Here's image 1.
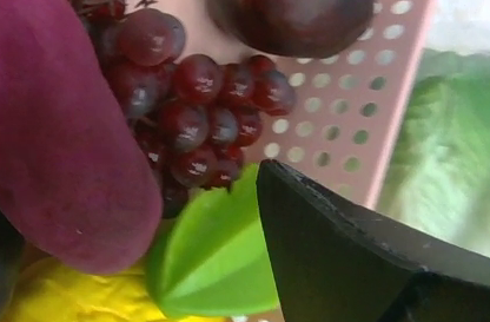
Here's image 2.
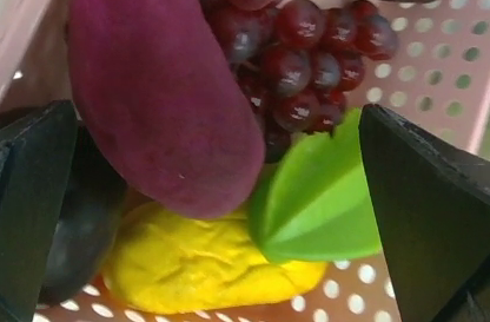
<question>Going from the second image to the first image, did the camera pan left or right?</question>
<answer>right</answer>
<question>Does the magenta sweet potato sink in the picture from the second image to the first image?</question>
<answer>yes</answer>
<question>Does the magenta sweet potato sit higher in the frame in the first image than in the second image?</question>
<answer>no</answer>
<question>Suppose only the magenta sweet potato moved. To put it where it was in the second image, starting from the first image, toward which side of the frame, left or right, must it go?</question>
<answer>right</answer>
